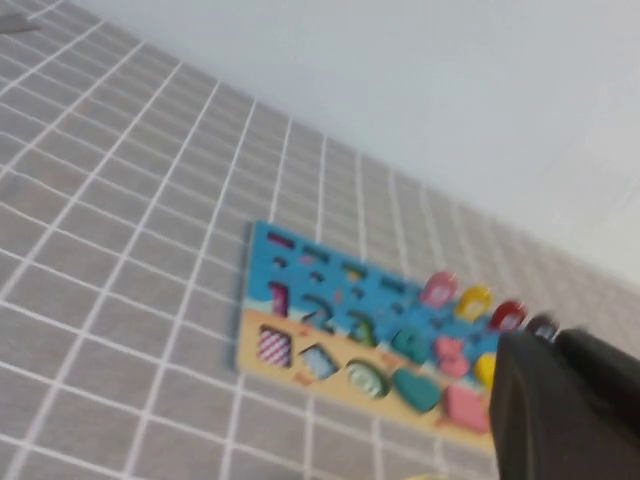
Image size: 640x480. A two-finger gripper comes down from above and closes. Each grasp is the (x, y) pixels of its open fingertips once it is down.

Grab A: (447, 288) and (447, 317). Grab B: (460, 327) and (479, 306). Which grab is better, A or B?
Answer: B

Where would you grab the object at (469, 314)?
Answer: [[456, 289], [483, 337]]

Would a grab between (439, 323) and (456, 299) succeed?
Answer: No

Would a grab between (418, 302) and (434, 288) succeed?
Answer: Yes

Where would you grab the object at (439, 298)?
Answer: [[414, 287], [450, 311]]

